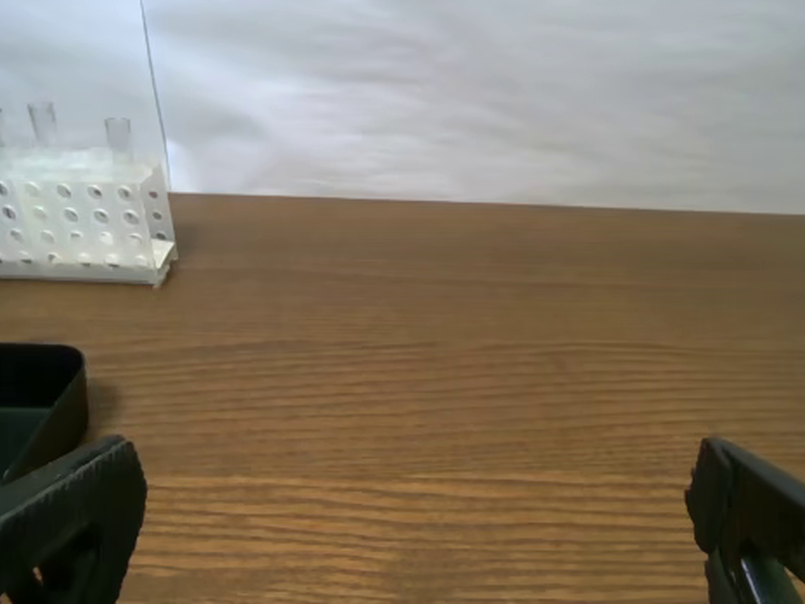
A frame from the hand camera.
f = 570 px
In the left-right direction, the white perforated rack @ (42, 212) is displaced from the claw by 0.300 m to the left.
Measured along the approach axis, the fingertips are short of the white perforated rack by 0.299 m.
